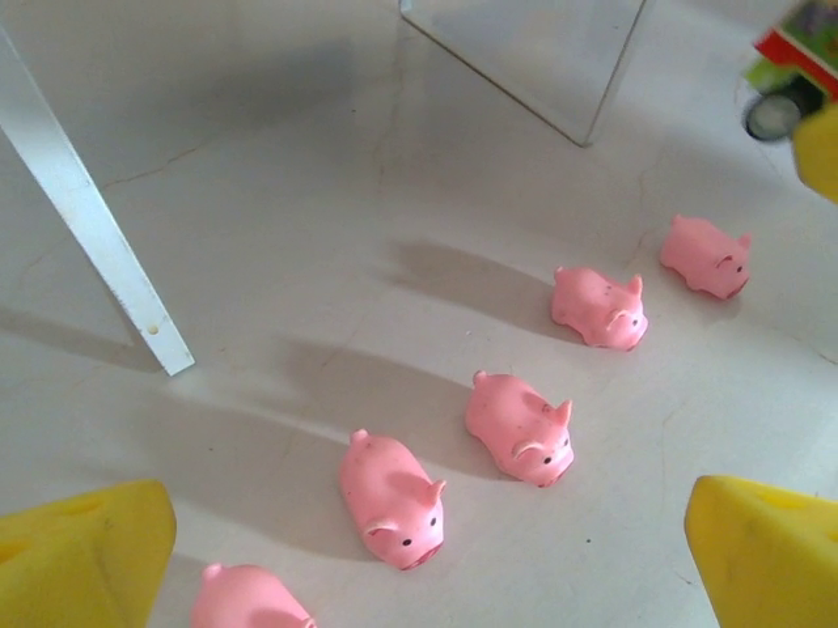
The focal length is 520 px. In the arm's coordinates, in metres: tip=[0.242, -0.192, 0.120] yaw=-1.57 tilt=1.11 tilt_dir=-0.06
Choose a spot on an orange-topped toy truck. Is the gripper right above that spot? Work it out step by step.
Orange-topped toy truck: at (792, 77)
Where the gripper would land: (395, 600)
Gap right in the picture ≈ 0.084 m
Gap up in the picture ≈ 0.090 m
Picture right, in the arm's axes = (cos(yaw), sin(yaw)) = (cos(-1.57), sin(-1.57)) = (0.001, -1.000)
Picture up, in the arm's axes = (-sin(yaw), cos(yaw)) = (1.000, 0.001)
Move = gap right × picture right + gap up × picture up = 0.084 × (0.001, -1.000) + 0.090 × (1.000, 0.001) = (0.090, -0.084) m
Goal = tip + move = (0.242, -0.192) + (0.090, -0.084) = (0.332, -0.276) m
Length of the move = √(0.090² + (-0.084)²) = 0.123 m
Lined up (within 0.02 m)? 0.123 ≥ 0.02, so no
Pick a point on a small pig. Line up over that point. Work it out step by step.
Small pig: at (394, 503)
Where the gripper would land: (395, 600)
Gap right in the picture ≈ -0.002 m
Gap up in the picture ≈ 0.025 m
Picture right, in the arm's axes = (cos(yaw), sin(yaw)) = (cos(-1.57), sin(-1.57)) = (0.001, -1.000)
Picture up, in the arm's axes = (-sin(yaw), cos(yaw)) = (1.000, 0.001)
Move = gap right × picture right + gap up × picture up = -0.002 × (0.001, -1.000) + 0.025 × (1.000, 0.001) = (0.025, 0.002) m
Goal = tip + move = (0.242, -0.192) + (0.025, 0.002) = (0.267, -0.190) m
Length of the move = √(0.025² + 0.002²) = 0.025 m
Lined up before moving (within 0.02 m)? 0.025 ≥ 0.02, so no
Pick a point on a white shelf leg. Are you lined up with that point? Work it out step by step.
White shelf leg: at (30, 124)
Where the gripper would land: (395, 600)
Gap right in the picture ≈ -0.100 m
Gap up in the picture ≈ 0.084 m
Picture right, in the arm's axes = (cos(yaw), sin(yaw)) = (cos(-1.57), sin(-1.57)) = (0.001, -1.000)
Picture up, in the arm's axes = (-sin(yaw), cos(yaw)) = (1.000, 0.001)
Move = gap right × picture right + gap up × picture up = -0.100 × (0.001, -1.000) + 0.084 × (1.000, 0.001) = (0.084, 0.100) m
Goal = tip + move = (0.242, -0.192) + (0.084, 0.100) = (0.326, -0.092) m
Length of the move = √(0.084² + 0.100²) = 0.131 m
Lined up (within 0.02 m)? 0.131 ≥ 0.02, so no
